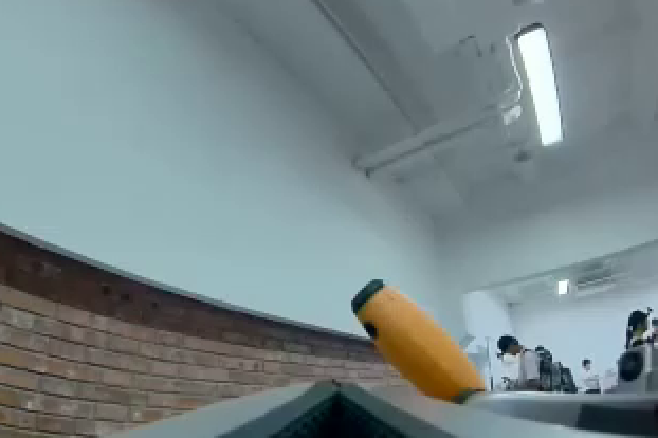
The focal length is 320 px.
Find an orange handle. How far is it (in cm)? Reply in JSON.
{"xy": [419, 343], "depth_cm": 12.6}
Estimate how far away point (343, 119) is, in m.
2.684
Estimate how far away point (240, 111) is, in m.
1.655
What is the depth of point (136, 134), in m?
1.116
